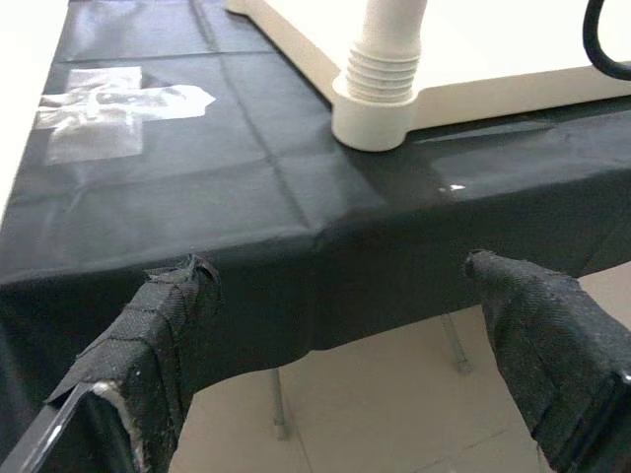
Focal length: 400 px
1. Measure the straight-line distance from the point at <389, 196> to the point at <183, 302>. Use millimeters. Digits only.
188
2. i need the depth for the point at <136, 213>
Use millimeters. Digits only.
219
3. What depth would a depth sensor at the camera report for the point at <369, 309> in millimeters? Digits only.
256
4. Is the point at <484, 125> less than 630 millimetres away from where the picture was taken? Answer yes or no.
yes
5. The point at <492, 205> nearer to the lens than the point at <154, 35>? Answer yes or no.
yes
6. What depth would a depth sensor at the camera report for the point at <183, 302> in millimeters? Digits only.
80
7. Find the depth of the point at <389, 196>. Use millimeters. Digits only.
250
